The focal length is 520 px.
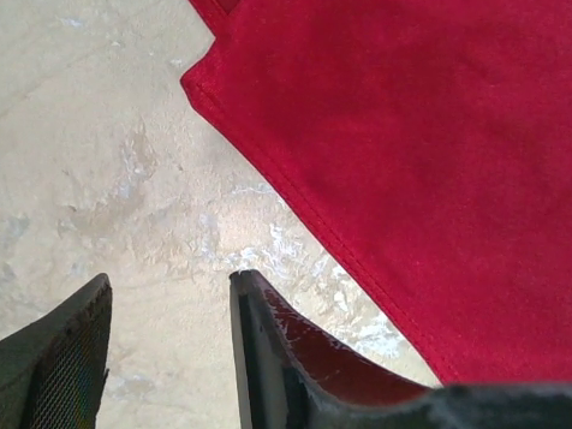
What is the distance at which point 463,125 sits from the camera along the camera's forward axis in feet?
0.558

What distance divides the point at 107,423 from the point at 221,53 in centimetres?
22.2

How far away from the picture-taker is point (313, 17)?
16.3 cm

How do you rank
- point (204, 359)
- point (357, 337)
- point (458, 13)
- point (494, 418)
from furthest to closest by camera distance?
1. point (204, 359)
2. point (357, 337)
3. point (458, 13)
4. point (494, 418)

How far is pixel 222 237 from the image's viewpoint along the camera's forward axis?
0.210 meters

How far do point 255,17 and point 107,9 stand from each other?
0.182 feet

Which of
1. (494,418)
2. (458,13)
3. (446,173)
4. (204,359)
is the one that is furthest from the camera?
(204,359)

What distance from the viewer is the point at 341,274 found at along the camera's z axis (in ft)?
0.676

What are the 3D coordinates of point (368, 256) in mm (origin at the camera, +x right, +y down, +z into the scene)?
(29, 15, 198)

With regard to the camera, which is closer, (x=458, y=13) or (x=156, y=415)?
(x=458, y=13)

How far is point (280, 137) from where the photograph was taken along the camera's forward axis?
0.184 m

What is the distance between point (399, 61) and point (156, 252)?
12.5 cm

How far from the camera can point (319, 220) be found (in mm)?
196

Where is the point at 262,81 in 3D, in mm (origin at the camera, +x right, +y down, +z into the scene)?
(-8, -45, 175)

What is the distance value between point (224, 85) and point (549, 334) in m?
0.144

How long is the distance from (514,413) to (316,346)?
0.062 metres

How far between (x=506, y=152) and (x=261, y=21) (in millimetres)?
87

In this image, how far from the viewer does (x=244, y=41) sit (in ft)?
0.555

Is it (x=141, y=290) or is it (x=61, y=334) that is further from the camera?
(x=141, y=290)

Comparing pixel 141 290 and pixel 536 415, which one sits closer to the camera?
pixel 536 415

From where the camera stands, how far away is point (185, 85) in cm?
18.2

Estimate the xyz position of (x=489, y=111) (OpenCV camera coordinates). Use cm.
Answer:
(6.1, -3.2, 16.7)

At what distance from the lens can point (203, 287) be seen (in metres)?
0.224
